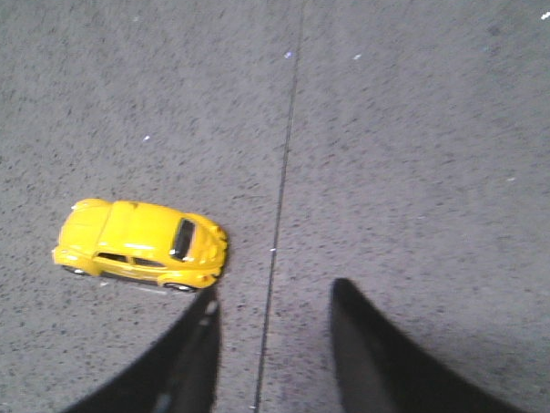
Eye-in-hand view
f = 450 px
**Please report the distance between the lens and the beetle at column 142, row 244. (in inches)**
10.3 inches

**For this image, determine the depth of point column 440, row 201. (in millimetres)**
310 millimetres

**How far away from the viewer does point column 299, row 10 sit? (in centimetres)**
41.7 centimetres

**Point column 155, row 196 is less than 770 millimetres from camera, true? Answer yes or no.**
yes

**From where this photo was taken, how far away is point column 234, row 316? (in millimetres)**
276 millimetres

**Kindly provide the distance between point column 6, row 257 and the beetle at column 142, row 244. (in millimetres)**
110 millimetres

